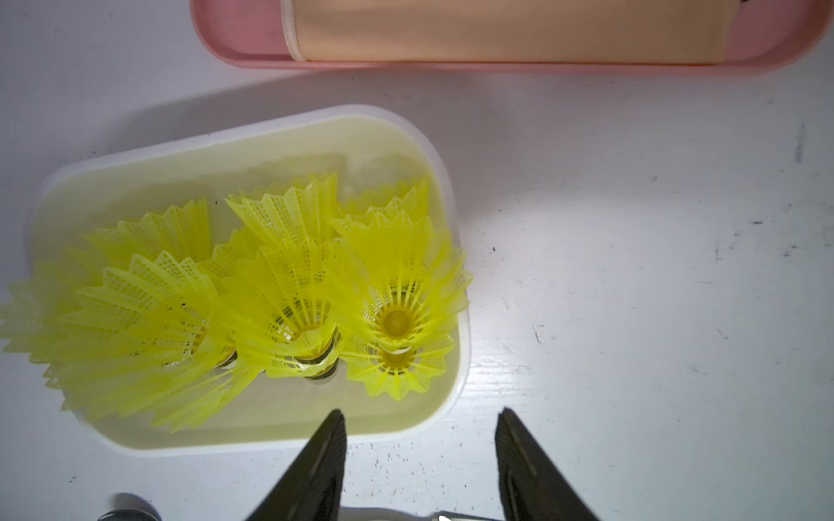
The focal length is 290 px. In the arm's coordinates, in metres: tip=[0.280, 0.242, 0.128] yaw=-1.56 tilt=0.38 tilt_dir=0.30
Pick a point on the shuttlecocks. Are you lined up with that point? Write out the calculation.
Shuttlecocks: pixel (392, 316)
Going straight down, the gripper lands at: (429, 356)
Offset right in the picture ≈ -0.019 m
Offset up in the picture ≈ 0.018 m
Picture right, in the arm's axes = (cos(yaw), sin(yaw)) = (cos(-1.56), sin(-1.56)) = (0.011, -1.000)
Picture up, in the arm's axes = (-sin(yaw), cos(yaw)) = (1.000, 0.011)
Move = offset right × picture right + offset up × picture up = -0.019 × (0.011, -1.000) + 0.018 × (1.000, 0.011) = (0.018, 0.019) m
Goal = tip + move = (0.280, 0.242) + (0.018, 0.019) = (0.298, 0.261) m
Distance to move = √(0.018² + 0.019²) = 0.026 m
Lined up (within 0.02 m)? 0.026 ≥ 0.02, so no
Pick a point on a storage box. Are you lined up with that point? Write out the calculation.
Storage box: pixel (361, 112)
Going straight down, the gripper lands at: (429, 356)
Offset right in the picture ≈ -0.034 m
Offset up in the picture ≈ 0.111 m
Picture right, in the arm's axes = (cos(yaw), sin(yaw)) = (cos(-1.56), sin(-1.56)) = (0.011, -1.000)
Picture up, in the arm's axes = (-sin(yaw), cos(yaw)) = (1.000, 0.011)
Move = offset right × picture right + offset up × picture up = -0.034 × (0.011, -1.000) + 0.111 × (1.000, 0.011) = (0.111, 0.035) m
Goal = tip + move = (0.280, 0.242) + (0.111, 0.035) = (0.391, 0.277) m
Distance to move = √(0.111² + 0.035²) = 0.116 m
Lined up (within 0.02 m)? 0.116 ≥ 0.02, so no
